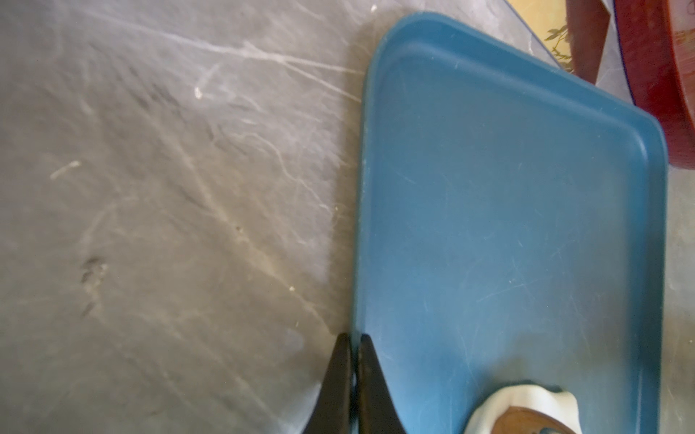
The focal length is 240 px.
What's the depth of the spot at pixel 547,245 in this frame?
146 mm
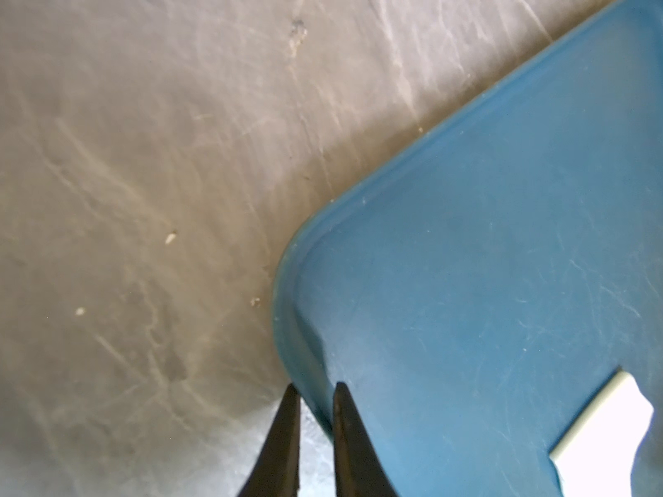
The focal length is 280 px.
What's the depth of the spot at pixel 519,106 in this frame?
127 mm
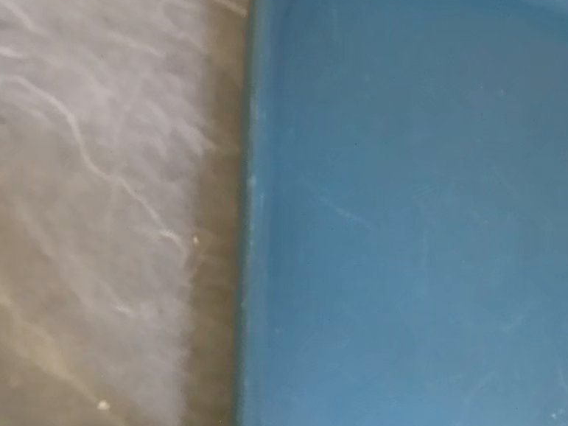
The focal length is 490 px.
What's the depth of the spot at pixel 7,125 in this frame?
79 mm
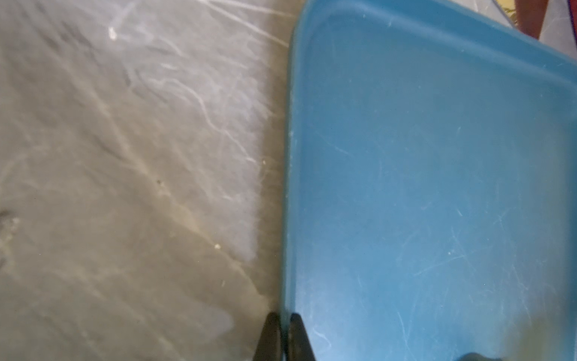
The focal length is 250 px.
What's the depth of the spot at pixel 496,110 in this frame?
151 mm
